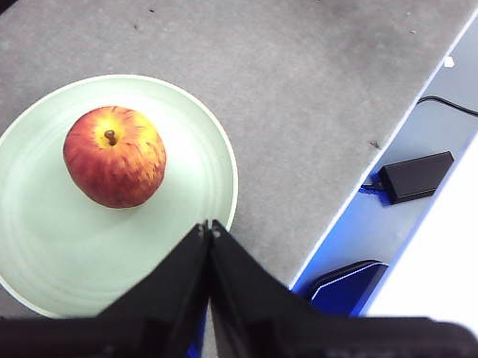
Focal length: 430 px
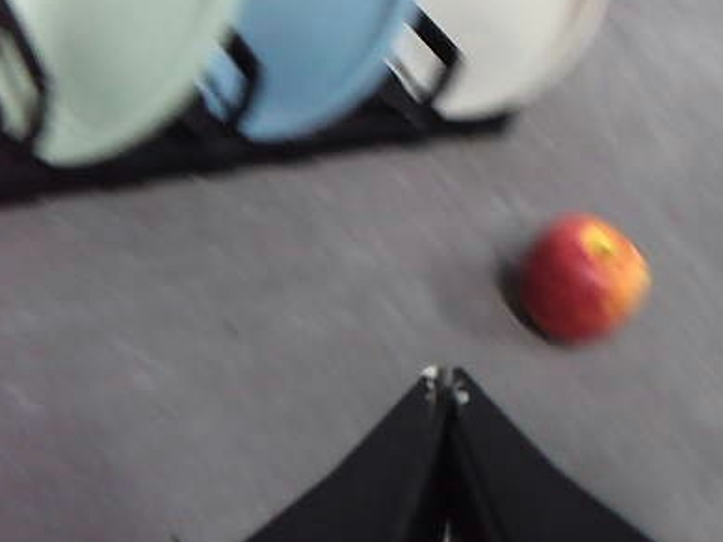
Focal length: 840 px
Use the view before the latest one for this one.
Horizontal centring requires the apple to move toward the right.
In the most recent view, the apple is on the right.
